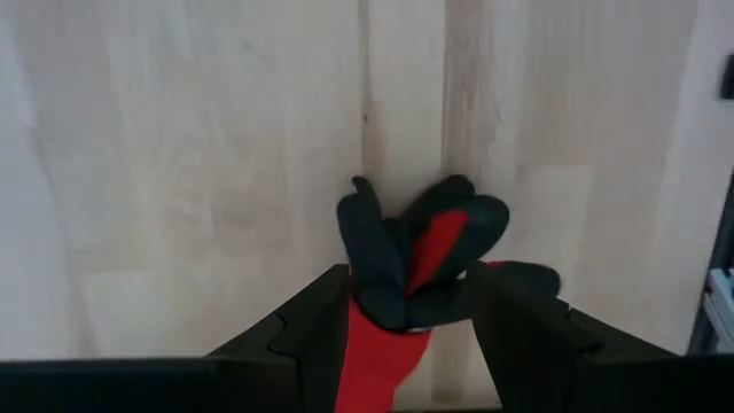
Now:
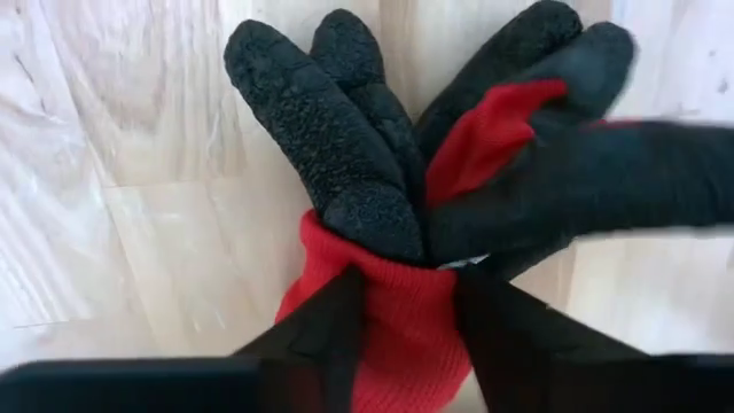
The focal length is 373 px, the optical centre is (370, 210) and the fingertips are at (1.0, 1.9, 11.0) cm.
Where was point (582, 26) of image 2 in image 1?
[475, 193]
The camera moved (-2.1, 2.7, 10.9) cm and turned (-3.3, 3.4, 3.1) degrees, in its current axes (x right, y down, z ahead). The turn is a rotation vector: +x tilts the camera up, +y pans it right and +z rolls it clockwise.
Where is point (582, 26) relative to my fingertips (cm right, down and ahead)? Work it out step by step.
Match in image 1: (475, 193)
Lens distortion: small
Corrected for the turn = (475, 193) rotated by (3.3, -3.4, -3.1) degrees = (450, 167)
Parallax in y = 167 − 26 = 141 px
Pixels from centre = 167 − 210 = -43 px
Depth = (focal length × move down − pixels from centre × move ahead) / parallax = (373 × 2.7 − (-43) × 10.9) / 141 = (1007.1 − (-468.7)) / 141 = 1475.8 / 141 = 10.5 cm
Right of the camera = (x − centre x) × depth / focal length = (582 − 370) × 10.5 / 373 = 6.0 cm
Down from the camera = (y − centre y) × depth / focal length = (26 − 210) × 10.5 / 373 = -5.2 cm
Offset = (right, down, depth) − fingertips = (6.0, -5.2, 10.5) − (1.0, 1.9, 11.0) = (5.0, -7.1, -0.5) cm
Would the fingertips close on that exact spot? no
